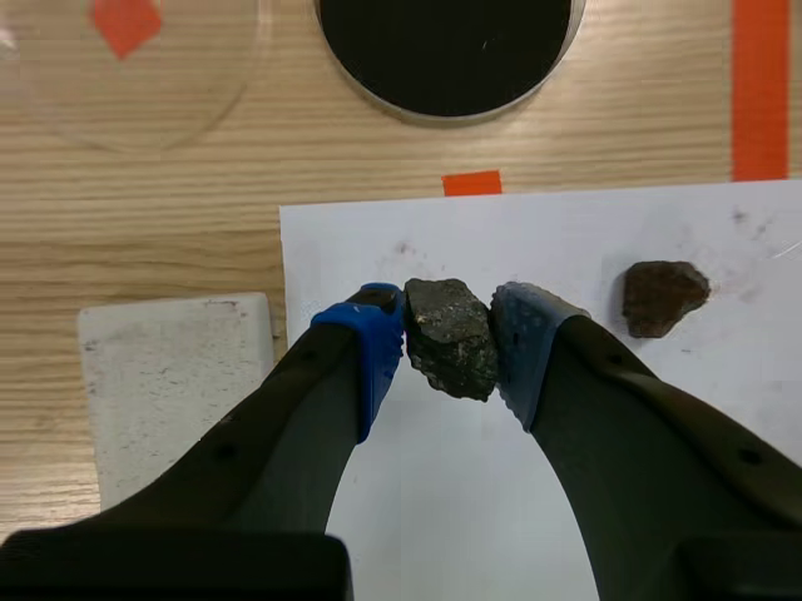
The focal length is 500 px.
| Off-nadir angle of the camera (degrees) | 3 |
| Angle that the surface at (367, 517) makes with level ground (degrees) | 1 |
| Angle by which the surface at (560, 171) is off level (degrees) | 0 |
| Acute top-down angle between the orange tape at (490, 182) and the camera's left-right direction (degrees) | 4 |
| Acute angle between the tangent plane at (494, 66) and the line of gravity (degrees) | 77 |
